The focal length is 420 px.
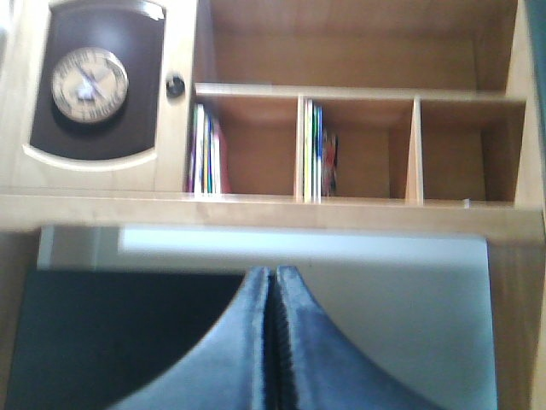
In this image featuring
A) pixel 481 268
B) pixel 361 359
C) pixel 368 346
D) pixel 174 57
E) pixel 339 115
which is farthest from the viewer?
pixel 368 346

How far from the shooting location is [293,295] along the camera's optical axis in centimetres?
10.0

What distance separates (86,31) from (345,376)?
86.5 centimetres

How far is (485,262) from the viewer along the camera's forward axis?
0.942 m

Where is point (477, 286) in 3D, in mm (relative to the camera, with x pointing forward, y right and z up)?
(956, 469, -218)

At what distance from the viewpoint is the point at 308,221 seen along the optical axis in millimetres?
609

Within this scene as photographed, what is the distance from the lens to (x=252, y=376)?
6.8 centimetres

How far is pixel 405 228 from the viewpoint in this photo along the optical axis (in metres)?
0.611

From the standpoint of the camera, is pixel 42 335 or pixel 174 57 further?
pixel 42 335

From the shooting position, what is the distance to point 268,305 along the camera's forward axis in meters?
0.103

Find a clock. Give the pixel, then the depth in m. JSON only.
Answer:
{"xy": [90, 84], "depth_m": 0.751}

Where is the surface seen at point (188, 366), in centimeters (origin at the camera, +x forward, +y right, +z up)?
(7.0, -1.3, -2.9)

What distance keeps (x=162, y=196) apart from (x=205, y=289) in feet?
1.230

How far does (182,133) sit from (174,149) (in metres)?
0.032

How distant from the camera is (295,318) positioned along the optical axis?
0.292 ft

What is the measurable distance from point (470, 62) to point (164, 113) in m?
0.676

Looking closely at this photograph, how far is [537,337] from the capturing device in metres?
0.793

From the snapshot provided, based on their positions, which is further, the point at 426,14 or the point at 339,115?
the point at 426,14
